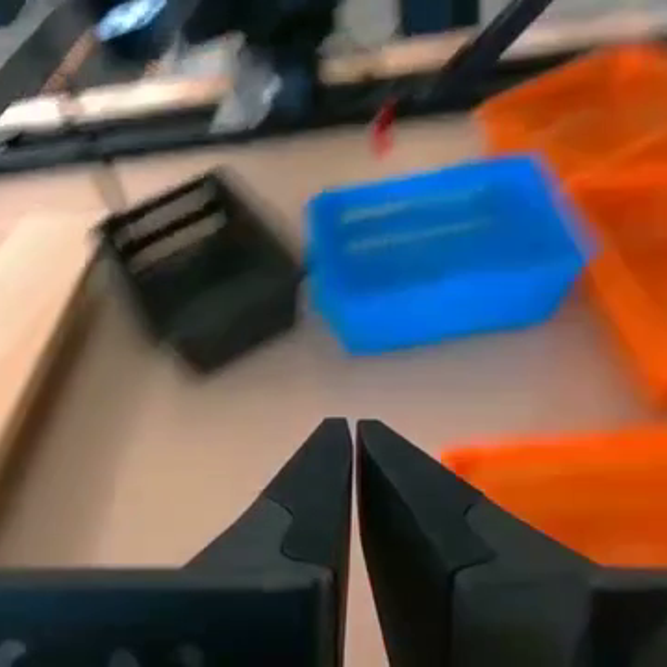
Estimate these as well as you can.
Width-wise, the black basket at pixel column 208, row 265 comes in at 11.4 cm.
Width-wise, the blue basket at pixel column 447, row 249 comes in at 15.5 cm.
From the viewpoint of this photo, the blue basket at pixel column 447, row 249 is 42.0 cm away.
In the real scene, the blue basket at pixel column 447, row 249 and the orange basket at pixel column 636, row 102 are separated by 20.6 cm, point to point.
